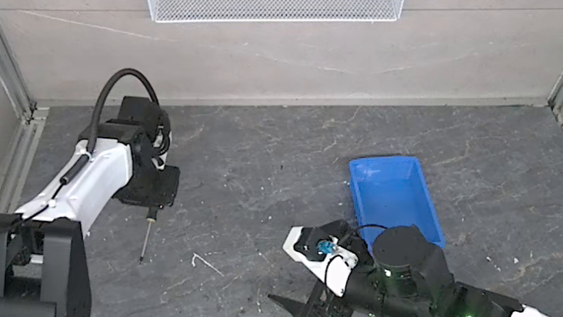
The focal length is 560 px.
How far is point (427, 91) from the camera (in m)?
1.27
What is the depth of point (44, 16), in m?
1.10
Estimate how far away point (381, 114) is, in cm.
121.7
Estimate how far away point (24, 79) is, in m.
1.22
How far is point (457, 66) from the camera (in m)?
1.21
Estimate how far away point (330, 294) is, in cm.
65.4
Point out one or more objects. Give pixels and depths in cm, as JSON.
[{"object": "blue plastic bin", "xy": [394, 192], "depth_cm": 107.6}]
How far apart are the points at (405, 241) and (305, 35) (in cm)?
64.9
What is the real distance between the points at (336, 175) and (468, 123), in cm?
32.5
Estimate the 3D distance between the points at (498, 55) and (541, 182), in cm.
27.8
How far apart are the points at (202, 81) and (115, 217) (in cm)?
36.4
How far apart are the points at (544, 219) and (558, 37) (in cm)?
38.3
